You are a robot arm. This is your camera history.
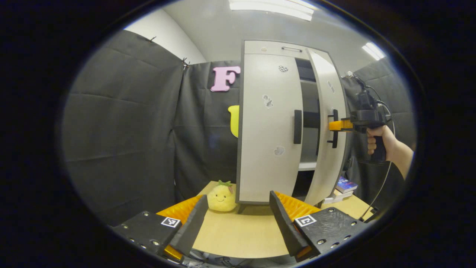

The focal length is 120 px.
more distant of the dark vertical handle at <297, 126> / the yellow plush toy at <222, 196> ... The yellow plush toy.
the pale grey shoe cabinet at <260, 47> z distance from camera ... 440 millimetres.
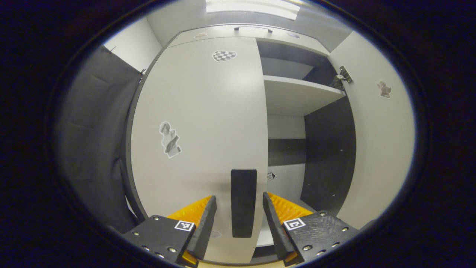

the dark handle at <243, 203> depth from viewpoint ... 118 millimetres.
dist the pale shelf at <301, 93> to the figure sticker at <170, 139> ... 313 millimetres.
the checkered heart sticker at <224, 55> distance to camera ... 182 millimetres.
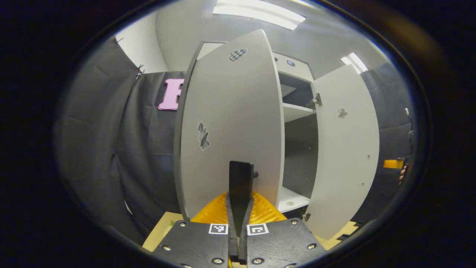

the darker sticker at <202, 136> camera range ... 227 millimetres.
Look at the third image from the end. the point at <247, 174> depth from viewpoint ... 482 millimetres.
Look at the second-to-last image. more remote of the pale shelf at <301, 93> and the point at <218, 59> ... The pale shelf at <301, 93>.
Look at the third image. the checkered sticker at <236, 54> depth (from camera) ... 196 millimetres.
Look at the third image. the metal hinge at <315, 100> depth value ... 400 millimetres.
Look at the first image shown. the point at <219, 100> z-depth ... 953 millimetres.
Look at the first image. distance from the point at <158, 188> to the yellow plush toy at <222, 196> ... 557 millimetres.
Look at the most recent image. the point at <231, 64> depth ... 202 millimetres.
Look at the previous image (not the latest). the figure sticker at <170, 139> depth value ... 163 millimetres.
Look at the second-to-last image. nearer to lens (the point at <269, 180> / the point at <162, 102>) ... The point at <162, 102>.
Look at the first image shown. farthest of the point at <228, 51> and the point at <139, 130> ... The point at <228, 51>.
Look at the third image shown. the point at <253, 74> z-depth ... 167 millimetres.
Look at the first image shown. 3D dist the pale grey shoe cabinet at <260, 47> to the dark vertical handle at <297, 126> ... 487 millimetres.
